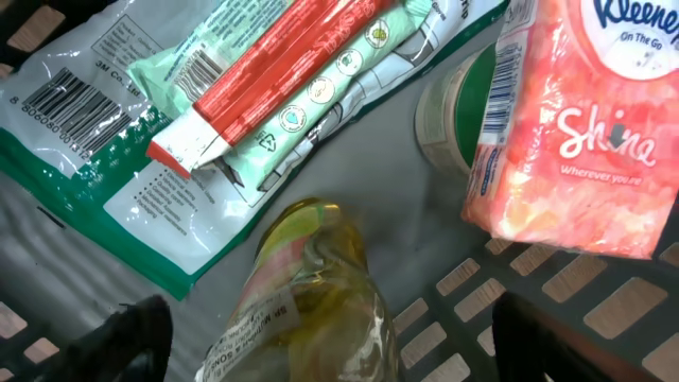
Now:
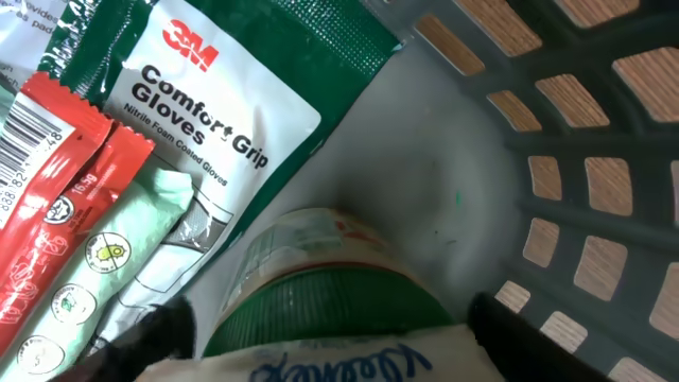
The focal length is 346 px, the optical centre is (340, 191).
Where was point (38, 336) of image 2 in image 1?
[324, 77]
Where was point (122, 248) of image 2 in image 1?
[385, 35]
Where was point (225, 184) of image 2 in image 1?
[444, 19]
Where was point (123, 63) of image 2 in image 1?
out of view
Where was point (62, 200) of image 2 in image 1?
out of view
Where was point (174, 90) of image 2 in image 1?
out of view
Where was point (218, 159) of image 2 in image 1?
[444, 1]
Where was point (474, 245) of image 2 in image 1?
hidden
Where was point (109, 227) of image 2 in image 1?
[384, 17]
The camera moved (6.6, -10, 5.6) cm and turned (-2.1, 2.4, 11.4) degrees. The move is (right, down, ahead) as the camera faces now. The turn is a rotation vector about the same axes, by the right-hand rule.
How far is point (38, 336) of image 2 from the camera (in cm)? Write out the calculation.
In image 1: (324, 77)
Lens distortion: small
With the camera's turn undone = (324, 77) rotated by (2.1, -2.4, -11.4) degrees = (285, 69)
Disparity in y = 69 − 336 = -267 px
Pixels from centre = 69 − 191 = -122 px
Depth = (focal length × move down − pixels from centre × move ahead) ÷ disparity = (346 × (-10) − (-122) × 5.6) ÷ (-267) = (-3460 − (-683.2)) ÷ (-267) = -2776.8 ÷ (-267) = 10.4 cm
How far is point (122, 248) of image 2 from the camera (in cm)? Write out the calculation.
In image 1: (385, 35)
Lens distortion: small
With the camera's turn undone = (385, 35) rotated by (2.1, -2.4, -11.4) degrees = (338, 15)
Disparity in y = 15 − 248 = -233 px
Pixels from centre = 15 − 191 = -176 px
Depth = (focal length × move down − pixels from centre × move ahead) ÷ disparity = (346 × (-10) − (-176) × 5.6) ÷ (-233) = (-3460 − (-985.6)) ÷ (-233) = -2474.4 ÷ (-233) = 10.6 cm
